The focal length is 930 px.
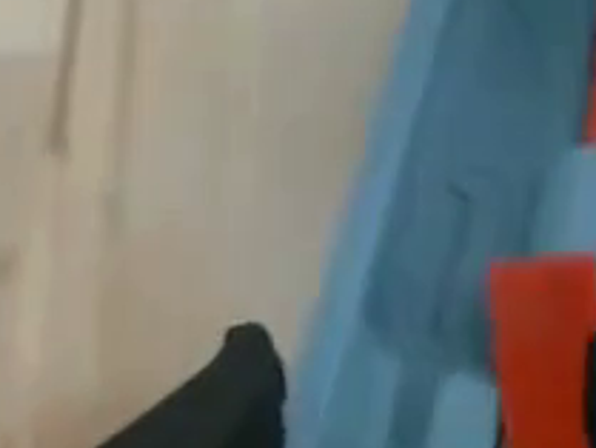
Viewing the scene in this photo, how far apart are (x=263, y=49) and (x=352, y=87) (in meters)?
0.020

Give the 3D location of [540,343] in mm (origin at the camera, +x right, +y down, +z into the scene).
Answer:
(37, 18, 140)

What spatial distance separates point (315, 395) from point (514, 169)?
0.054 m

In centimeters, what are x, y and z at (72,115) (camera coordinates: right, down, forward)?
(-4.5, -2.2, 19.1)

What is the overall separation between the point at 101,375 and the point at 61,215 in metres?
0.033

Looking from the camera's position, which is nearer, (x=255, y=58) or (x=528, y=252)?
(x=528, y=252)

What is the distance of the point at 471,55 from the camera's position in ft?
0.556

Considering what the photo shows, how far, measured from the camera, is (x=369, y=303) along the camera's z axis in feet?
0.493

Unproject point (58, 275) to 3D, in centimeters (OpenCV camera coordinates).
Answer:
(-4.5, 1.0, 17.9)

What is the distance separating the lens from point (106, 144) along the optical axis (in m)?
0.188

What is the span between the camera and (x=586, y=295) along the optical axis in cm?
14.0

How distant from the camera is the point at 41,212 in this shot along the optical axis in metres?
0.185

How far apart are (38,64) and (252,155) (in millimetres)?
51

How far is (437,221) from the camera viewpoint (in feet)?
0.521

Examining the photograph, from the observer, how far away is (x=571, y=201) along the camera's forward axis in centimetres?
15.3

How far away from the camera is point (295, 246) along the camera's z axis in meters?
0.175

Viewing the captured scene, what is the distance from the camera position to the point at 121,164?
18.6cm
